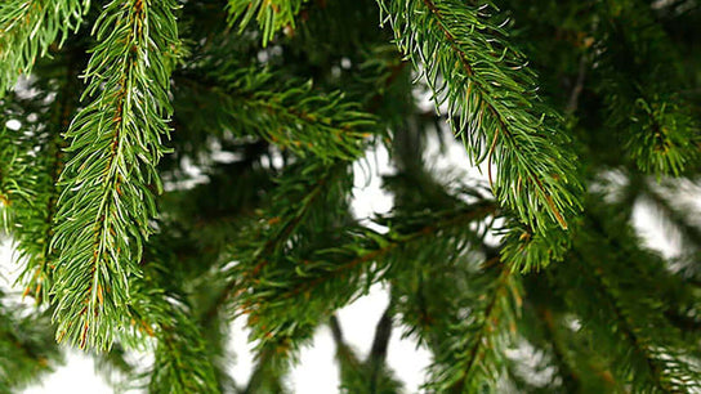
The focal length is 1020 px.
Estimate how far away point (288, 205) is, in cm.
55.7
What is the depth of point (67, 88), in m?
0.51
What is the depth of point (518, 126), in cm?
40.0
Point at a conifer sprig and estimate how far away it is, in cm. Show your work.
Pixel: (345, 269)
Edges: (242, 310), (492, 205)
Apparent size = sqrt((492 - 242)**2 + (310 - 205)**2) = 271 px
Physical size ~ 14.0 cm
Depth = focal length * physical size / apparent size = 1020 * 14.0 / 271 = 52.7 cm
